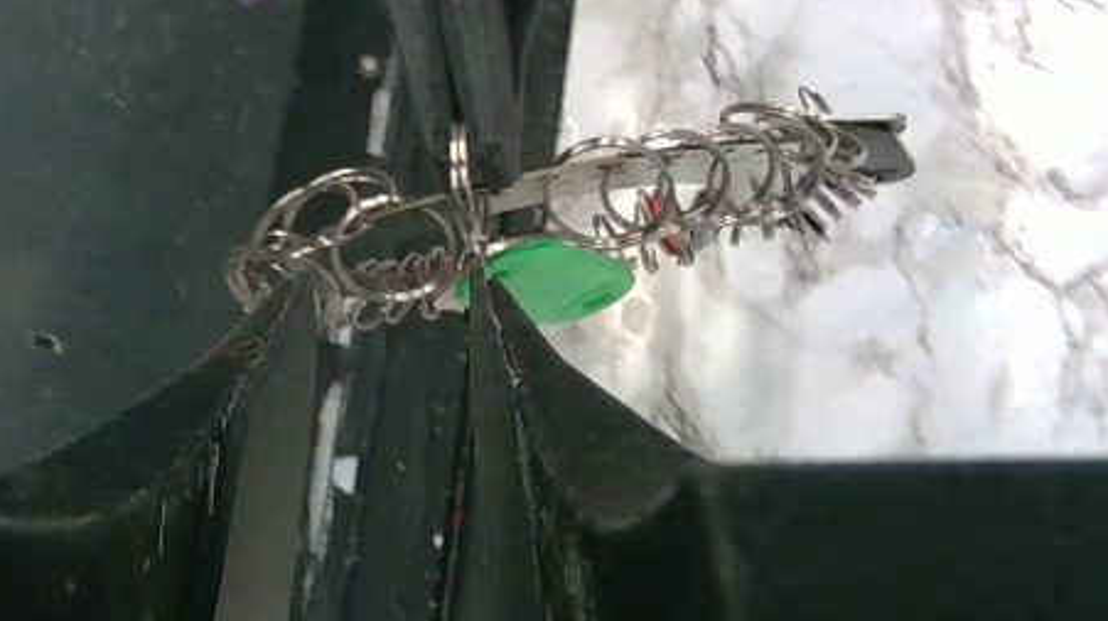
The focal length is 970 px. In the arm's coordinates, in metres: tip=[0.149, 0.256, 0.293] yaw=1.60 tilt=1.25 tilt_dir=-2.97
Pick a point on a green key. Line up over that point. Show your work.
Green key: pixel (558, 281)
Where the gripper would land: (688, 438)
Gap right in the image ≈ 0.019 m (as if seen from straight overhead; perspective puts the point's pixel left of the landing spot)
Gap up in the image ≈ 0.007 m
Image right, in the arm's axes = (cos(yaw), sin(yaw)) = (cos(1.60), sin(1.60)) = (-0.029, 1.000)
Image up, in the arm's axes = (-sin(yaw), cos(yaw)) = (-1.000, -0.029)
Move = gap right * image right + gap up * image up = 0.019 * (-0.029, 1.000) + 0.007 * (-1.000, -0.029) = (-0.008, 0.019) m
Target = tip + move = (0.149, 0.256) + (-0.008, 0.019) = (0.141, 0.275) m
Distance to move = sqrt((-0.008)^2 + 0.019^2) = 0.021 m
Lined up already (within 0.02 m)? 0.021 >= 0.02, so no
